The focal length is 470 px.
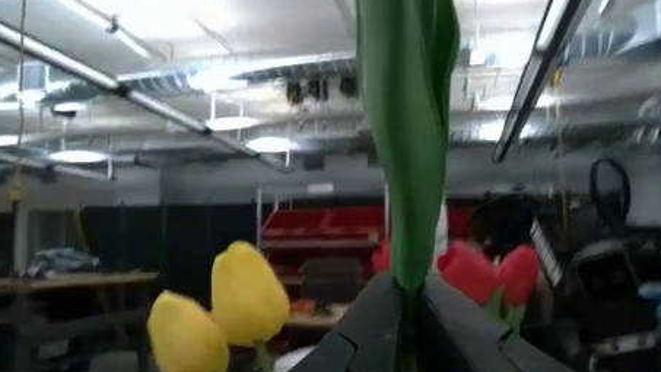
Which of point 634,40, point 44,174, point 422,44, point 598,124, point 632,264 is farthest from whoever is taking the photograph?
point 44,174

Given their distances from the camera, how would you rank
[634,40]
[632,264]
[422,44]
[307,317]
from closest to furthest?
[422,44]
[632,264]
[307,317]
[634,40]

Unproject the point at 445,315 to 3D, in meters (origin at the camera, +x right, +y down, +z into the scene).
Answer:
(0.020, 0.022, 0.079)

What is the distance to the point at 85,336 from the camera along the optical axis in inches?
133.64

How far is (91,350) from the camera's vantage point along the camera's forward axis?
363.0 centimetres

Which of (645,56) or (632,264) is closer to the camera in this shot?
(632,264)

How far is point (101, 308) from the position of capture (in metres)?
3.57

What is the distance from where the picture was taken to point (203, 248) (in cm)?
456.6

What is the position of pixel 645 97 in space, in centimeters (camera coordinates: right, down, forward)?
(300.3, -85.2, 428.0)

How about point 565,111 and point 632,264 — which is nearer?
point 632,264

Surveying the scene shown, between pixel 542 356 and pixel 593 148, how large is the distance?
541.5 centimetres

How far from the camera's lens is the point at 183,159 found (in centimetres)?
539.6

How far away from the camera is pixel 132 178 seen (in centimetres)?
535.4

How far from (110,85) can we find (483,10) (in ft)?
9.04

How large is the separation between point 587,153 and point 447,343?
17.554 ft

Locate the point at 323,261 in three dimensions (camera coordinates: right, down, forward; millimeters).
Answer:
(-47, 572, 3537)

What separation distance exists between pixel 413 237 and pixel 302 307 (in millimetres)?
3070

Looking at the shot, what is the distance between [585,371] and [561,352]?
0.084 ft

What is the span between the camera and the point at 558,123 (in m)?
4.64

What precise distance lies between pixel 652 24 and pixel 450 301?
4107mm

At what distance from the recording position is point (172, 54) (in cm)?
439.3

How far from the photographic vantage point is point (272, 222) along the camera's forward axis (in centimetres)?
401.2

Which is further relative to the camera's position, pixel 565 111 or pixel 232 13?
pixel 565 111
